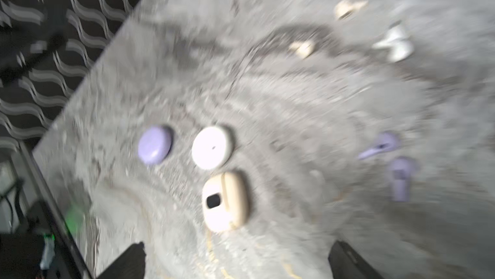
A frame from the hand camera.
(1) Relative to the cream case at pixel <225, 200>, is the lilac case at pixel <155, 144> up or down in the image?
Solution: Up
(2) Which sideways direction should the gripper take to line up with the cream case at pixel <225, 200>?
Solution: Left
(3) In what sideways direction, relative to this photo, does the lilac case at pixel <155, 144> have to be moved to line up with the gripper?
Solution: Right
